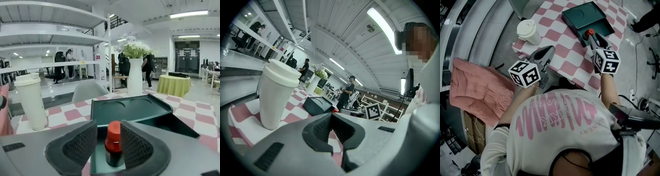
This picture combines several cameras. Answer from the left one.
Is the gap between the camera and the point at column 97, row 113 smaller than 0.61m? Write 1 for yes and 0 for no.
1

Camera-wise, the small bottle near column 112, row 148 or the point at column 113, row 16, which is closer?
small bottle near column 112, row 148

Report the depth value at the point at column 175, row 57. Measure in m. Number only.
4.465

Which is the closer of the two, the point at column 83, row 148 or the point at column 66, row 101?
point at column 83, row 148

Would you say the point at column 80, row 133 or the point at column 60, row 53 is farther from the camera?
point at column 60, row 53

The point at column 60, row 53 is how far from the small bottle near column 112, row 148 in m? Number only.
2.863

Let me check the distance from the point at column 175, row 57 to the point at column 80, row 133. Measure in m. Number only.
6.373

